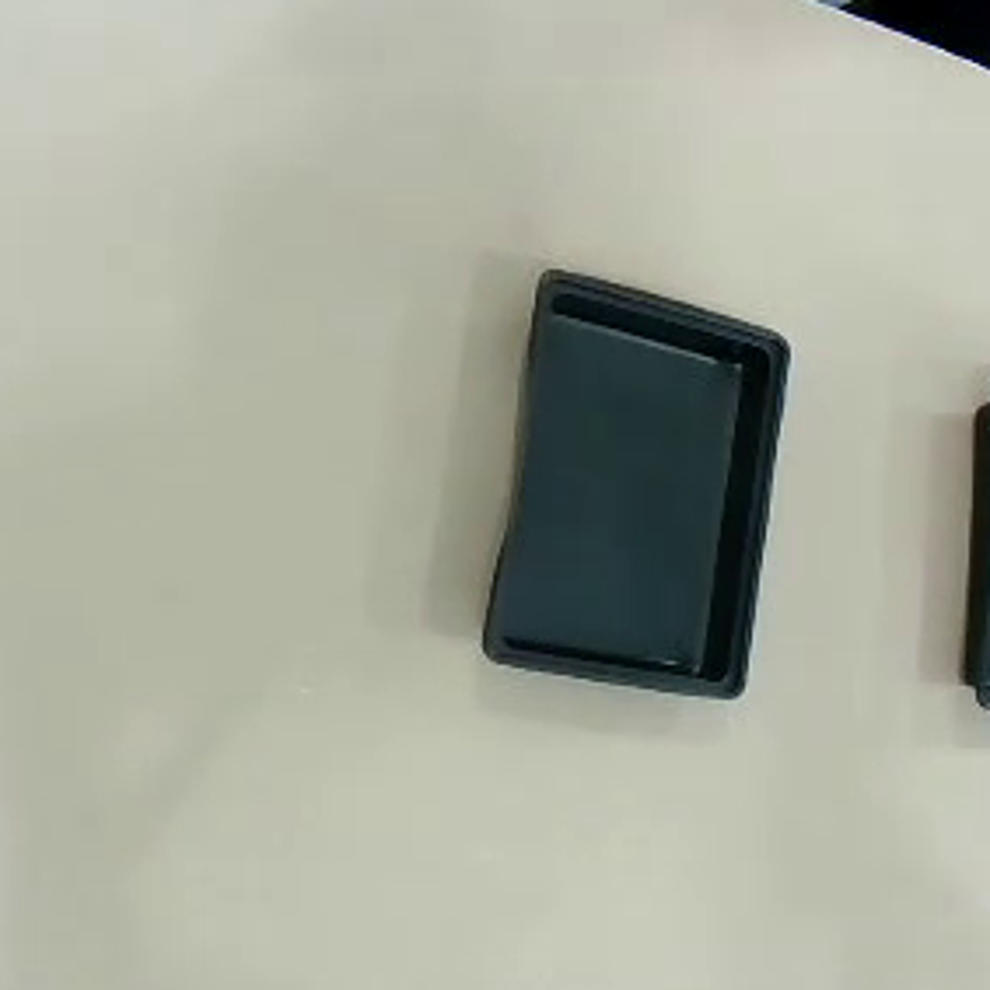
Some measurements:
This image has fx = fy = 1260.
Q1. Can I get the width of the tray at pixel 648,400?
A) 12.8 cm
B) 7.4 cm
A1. A)

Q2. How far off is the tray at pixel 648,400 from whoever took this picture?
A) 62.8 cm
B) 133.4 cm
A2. A)

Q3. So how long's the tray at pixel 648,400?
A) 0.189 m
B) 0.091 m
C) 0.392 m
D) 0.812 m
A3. A)

